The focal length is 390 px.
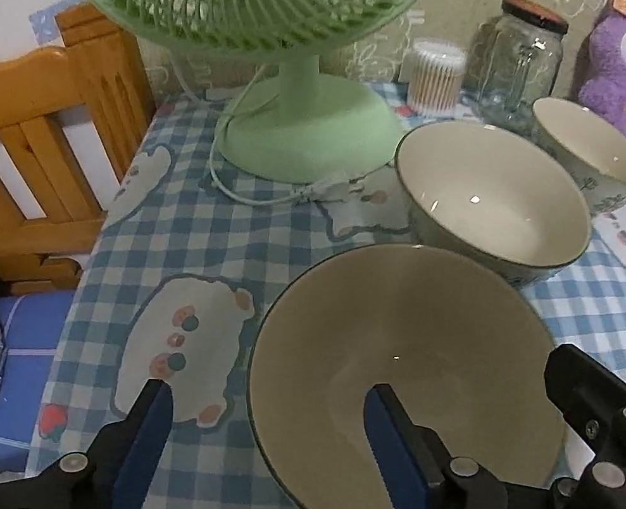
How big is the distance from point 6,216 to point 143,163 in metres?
0.416

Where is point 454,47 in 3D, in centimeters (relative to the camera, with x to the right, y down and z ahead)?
(15.0, -21.4, 34.4)

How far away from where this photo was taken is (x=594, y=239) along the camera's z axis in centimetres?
27.9

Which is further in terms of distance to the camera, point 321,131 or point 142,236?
point 321,131

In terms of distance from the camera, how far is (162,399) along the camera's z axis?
99 millimetres

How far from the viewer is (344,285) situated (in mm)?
165

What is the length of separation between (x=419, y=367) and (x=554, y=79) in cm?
33.8

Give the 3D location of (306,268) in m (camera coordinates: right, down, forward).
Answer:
(-0.004, 0.009, 0.251)

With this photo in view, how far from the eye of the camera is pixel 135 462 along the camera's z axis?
0.073 metres

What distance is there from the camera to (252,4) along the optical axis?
0.551 ft

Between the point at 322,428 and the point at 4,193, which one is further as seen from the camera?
the point at 4,193

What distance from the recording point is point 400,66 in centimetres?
40.9

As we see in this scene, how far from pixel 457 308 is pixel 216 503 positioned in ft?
0.486

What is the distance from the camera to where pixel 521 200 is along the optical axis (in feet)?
0.796

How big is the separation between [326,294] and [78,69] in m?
0.386

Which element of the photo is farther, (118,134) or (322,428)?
(118,134)

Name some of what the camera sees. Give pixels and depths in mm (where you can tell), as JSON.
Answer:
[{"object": "small patterned bowl", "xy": [591, 155]}, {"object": "large beige bowl", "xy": [407, 389], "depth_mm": 166}]

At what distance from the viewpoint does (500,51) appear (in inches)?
12.39
